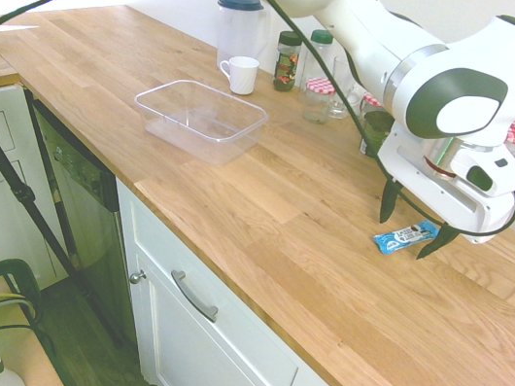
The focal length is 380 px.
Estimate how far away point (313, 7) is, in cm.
28.9
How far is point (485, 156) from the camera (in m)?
0.458
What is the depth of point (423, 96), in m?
0.382
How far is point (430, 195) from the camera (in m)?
0.538
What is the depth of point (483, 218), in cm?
47.5
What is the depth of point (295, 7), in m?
0.291
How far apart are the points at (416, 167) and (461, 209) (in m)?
0.083
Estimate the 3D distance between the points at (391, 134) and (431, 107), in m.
0.196
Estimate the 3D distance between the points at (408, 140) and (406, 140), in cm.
0.3
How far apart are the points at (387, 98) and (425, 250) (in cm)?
27.1
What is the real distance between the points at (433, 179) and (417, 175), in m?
0.026
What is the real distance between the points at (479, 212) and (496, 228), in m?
0.026
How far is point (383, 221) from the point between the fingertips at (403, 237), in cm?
4.1
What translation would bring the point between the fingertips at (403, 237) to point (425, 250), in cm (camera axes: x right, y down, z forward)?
1.3, 1.3, -4.6
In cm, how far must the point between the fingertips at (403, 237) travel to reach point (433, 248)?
6.5
